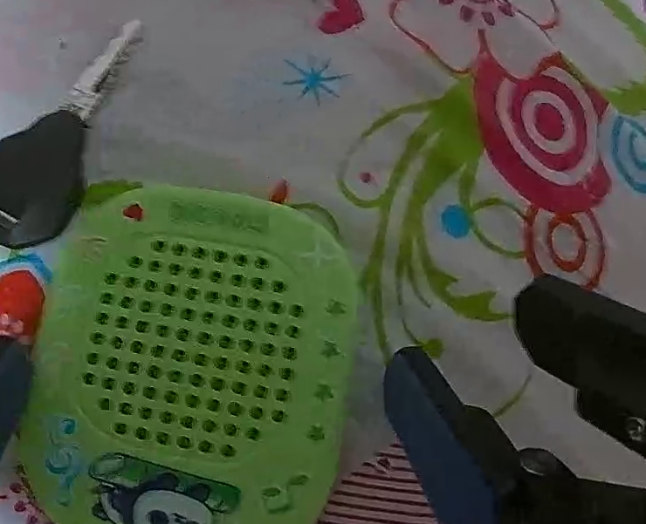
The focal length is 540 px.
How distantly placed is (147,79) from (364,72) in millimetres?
61

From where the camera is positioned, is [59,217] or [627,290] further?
[627,290]

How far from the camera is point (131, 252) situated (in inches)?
4.57

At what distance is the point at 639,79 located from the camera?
166 mm

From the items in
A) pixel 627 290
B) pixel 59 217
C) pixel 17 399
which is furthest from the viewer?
pixel 627 290

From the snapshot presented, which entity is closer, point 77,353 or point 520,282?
point 77,353

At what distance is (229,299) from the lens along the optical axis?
0.118m

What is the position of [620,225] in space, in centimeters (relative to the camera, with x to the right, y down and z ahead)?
(9.4, -0.8, 15.0)

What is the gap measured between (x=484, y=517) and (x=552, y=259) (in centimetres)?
8.7

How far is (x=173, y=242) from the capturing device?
0.118 m

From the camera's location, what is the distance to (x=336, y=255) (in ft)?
0.406

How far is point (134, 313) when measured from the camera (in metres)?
0.113

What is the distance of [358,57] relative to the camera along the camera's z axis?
14.7 centimetres

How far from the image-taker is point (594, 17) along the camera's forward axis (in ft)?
0.556

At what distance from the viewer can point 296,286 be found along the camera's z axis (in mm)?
121

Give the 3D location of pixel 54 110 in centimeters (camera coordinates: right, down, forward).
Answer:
(-7.3, -4.1, 12.9)

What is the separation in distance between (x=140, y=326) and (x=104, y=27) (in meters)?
0.090

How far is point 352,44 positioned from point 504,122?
0.051m

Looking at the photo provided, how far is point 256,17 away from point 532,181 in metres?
0.095

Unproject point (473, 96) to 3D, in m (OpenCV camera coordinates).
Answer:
(0.046, -0.047, 0.151)

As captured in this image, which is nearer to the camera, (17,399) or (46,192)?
(17,399)

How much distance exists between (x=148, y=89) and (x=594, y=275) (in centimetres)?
13.8

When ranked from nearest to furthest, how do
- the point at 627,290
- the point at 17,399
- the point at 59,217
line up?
the point at 17,399, the point at 59,217, the point at 627,290
